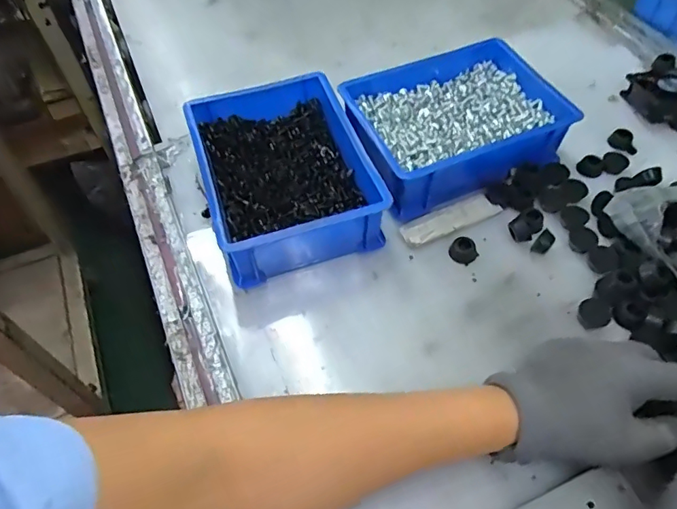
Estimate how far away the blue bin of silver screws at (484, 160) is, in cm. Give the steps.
Endpoints: (379, 174), (565, 96)
Real size ≈ 20.6 cm
Apparent size = √((565 - 379)² + (174 - 96)²) = 202 px
Focal length ≈ 500 px
Distance from the camera = focal length × real size / apparent size = 500 × 20.6 / 202 = 51.0 cm
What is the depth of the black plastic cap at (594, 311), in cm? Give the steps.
Endpoints: (577, 315), (611, 314)
Real size ≈ 2.8 cm
Apparent size = √((611 - 577)² + (315 - 314)²) = 34 px
Distance from the camera = focal length × real size / apparent size = 500 × 2.8 / 34 = 41.2 cm
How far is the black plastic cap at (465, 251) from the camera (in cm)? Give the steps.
Endpoints: (454, 240), (474, 260)
Real size ≈ 2.6 cm
Apparent size = √((474 - 454)² + (260 - 240)²) = 28 px
Distance from the camera = focal length × real size / apparent size = 500 × 2.6 / 28 = 46.4 cm
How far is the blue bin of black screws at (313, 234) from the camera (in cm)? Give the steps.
Endpoints: (263, 85), (317, 263)
Real size ≈ 17.9 cm
Apparent size = √((317 - 263)² + (263 - 85)²) = 186 px
Distance from the camera = focal length × real size / apparent size = 500 × 17.9 / 186 = 48.1 cm
